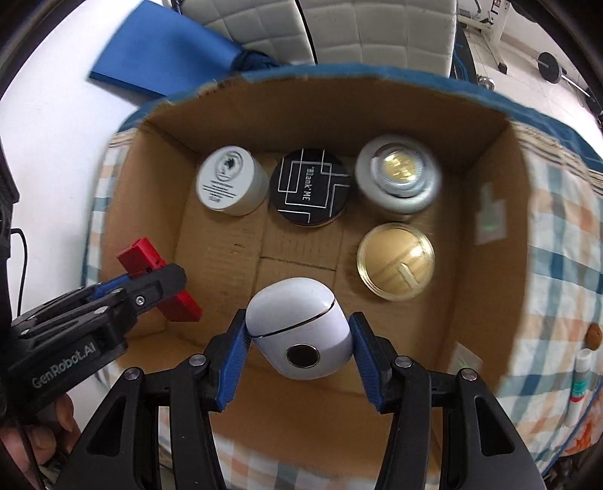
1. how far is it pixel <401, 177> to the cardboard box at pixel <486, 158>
About 3.4 inches apart.
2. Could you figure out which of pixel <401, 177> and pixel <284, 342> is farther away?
Pixel <401, 177> is further.
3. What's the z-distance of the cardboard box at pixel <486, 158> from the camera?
The camera is 5.1 inches from the cardboard box at pixel <486, 158>.
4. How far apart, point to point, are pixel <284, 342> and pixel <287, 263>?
It's about 5.0 inches.
